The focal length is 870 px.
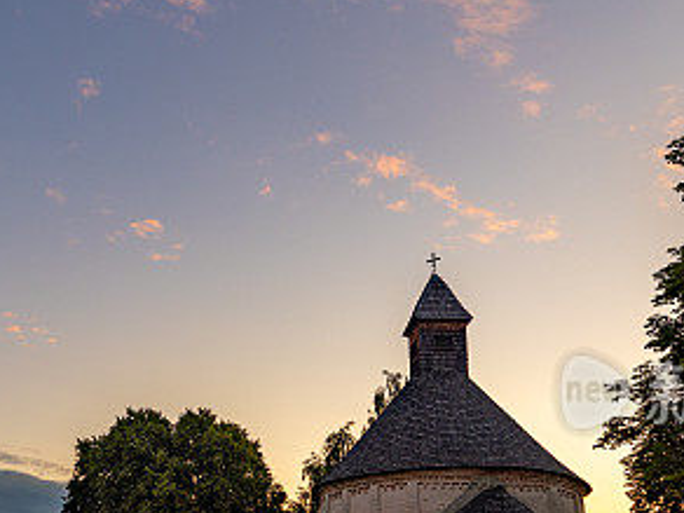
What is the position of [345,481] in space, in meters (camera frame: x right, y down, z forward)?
(0.06, 12.29, 46.99)

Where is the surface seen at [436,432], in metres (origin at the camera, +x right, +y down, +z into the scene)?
(4.64, 9.37, 46.62)

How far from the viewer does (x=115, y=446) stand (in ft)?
179

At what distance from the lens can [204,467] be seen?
54929 millimetres

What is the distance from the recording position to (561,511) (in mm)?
45576

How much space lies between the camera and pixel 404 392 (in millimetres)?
52053

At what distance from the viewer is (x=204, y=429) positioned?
56.5 meters

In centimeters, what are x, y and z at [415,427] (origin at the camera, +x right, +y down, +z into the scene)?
(364, 929, 4734)

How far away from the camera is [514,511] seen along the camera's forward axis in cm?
4245

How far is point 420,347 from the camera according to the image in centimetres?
5391

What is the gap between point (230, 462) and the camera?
55.2 meters

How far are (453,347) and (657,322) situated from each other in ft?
42.5

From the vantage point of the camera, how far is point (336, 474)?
47.7 metres
